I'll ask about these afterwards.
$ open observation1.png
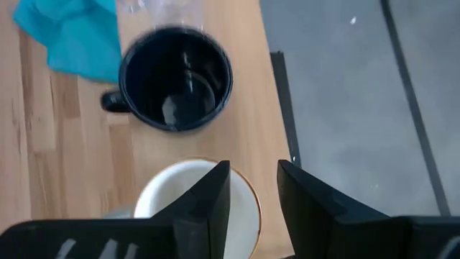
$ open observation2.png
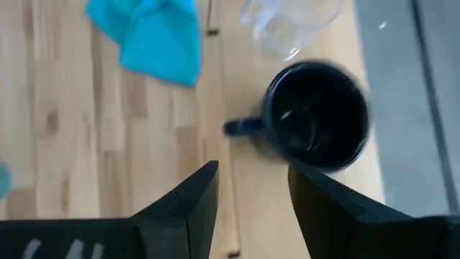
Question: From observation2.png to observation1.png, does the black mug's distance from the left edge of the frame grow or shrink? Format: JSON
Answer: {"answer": "shrink"}

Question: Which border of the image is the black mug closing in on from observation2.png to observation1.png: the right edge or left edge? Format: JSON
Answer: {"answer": "left edge"}

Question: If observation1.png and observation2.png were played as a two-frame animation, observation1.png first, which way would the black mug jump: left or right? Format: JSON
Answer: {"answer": "right"}

